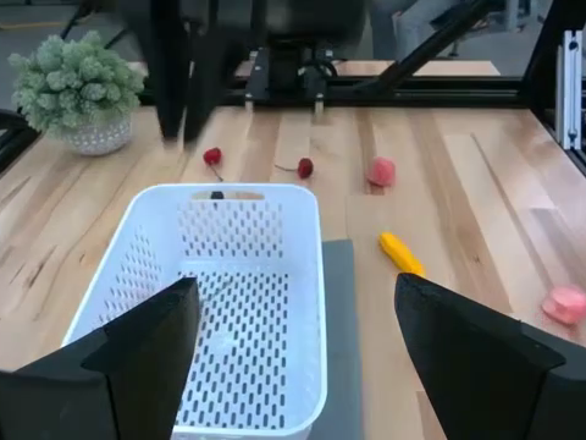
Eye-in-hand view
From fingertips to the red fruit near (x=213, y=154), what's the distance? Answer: The separation between the fingertips and the red fruit near (x=213, y=154) measures 412 mm.
